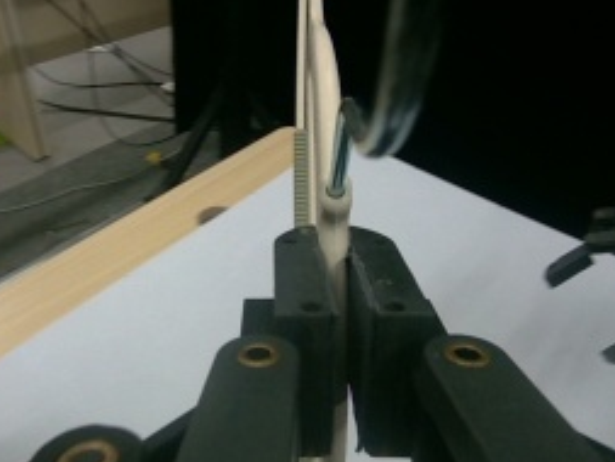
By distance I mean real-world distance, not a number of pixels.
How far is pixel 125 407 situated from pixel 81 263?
0.19 meters

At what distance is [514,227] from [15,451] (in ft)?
1.84

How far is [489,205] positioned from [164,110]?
1.52 meters

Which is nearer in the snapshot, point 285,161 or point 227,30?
point 285,161

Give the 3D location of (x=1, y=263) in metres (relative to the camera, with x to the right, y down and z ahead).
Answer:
(-0.783, 0.084, 1.306)

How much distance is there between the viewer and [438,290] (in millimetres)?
553

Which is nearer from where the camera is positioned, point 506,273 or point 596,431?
point 596,431

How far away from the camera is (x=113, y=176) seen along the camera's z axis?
1607mm

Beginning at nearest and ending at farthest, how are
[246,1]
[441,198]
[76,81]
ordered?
[441,198] < [246,1] < [76,81]

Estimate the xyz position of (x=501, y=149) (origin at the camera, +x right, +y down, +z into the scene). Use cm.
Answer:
(39.2, -16.5, 107.9)

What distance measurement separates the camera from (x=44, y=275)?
534 millimetres

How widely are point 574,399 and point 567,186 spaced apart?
670mm

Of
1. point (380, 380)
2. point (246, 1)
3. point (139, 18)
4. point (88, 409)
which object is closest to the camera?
point (380, 380)

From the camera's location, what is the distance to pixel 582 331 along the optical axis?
0.53 metres

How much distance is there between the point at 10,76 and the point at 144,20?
0.44 meters

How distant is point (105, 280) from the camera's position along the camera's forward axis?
53.6cm

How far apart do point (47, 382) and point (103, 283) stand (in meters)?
0.13

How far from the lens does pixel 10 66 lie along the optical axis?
141.9cm

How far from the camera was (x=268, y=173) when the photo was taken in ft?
2.31

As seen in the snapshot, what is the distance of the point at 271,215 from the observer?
612mm

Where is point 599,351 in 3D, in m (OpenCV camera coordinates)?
(0.281, 0.116, 0.516)

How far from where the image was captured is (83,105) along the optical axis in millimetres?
1896
